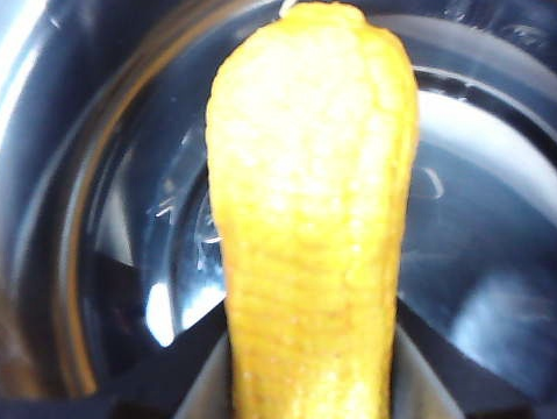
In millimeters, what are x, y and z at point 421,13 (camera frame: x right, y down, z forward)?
(41, -57, 149)

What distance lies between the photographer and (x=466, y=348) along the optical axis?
179 mm

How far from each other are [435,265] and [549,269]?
0.037m

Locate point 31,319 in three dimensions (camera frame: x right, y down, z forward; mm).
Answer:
(-68, 30, 151)

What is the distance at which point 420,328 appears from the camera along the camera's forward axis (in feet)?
0.353

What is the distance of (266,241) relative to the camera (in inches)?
3.64

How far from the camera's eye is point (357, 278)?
3.66 inches

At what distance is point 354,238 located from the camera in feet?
0.300

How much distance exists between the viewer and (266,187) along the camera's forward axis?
9.0 centimetres

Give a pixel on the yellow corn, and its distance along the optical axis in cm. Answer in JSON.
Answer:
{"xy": [314, 241], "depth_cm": 9.1}

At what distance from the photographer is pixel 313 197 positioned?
0.089m

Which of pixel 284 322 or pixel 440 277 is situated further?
pixel 440 277

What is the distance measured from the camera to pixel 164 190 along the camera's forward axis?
0.173 m

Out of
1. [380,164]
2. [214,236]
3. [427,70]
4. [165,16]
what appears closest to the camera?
[380,164]

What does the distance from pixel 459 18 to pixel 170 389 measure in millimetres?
125

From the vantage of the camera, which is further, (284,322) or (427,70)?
(427,70)

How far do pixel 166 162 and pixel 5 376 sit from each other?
73 millimetres
